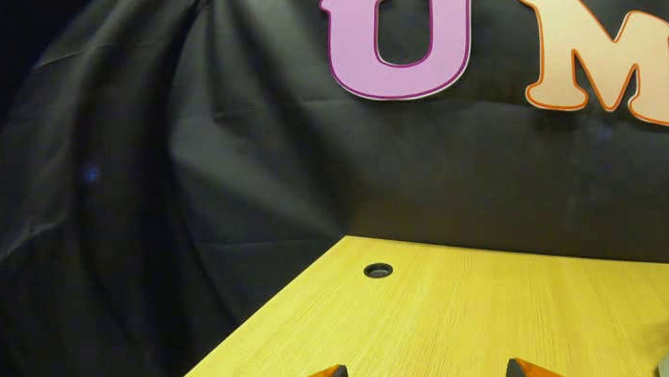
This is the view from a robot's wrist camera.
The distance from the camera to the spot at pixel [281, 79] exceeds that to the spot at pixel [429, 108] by 0.09 m.
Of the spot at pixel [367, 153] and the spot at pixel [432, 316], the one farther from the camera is the spot at pixel [367, 153].
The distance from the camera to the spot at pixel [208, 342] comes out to 0.78 m.
